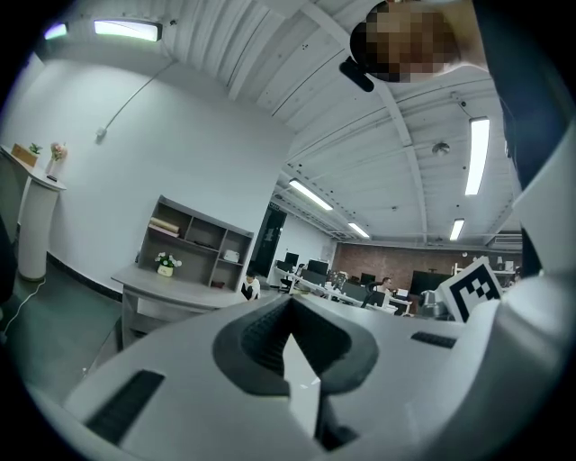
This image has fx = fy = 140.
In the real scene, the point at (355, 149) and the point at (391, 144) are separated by 51.4 centimeters, point to point.
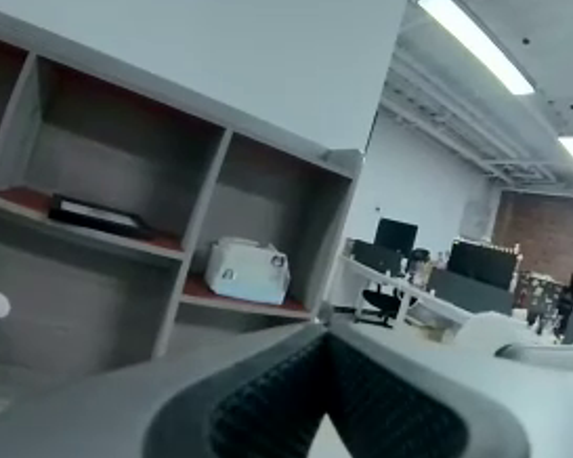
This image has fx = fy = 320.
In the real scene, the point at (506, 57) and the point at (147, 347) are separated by 226.7 centimeters, point to point.
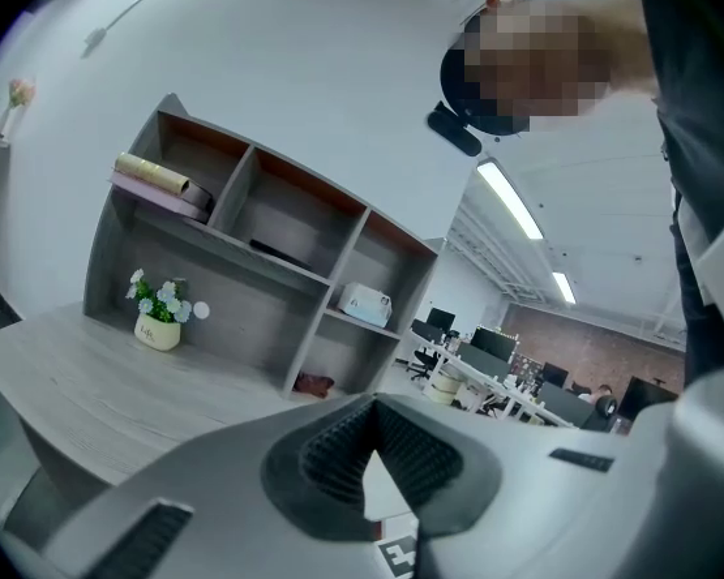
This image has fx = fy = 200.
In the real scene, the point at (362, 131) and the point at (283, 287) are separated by 54.0 centimeters, point to point.
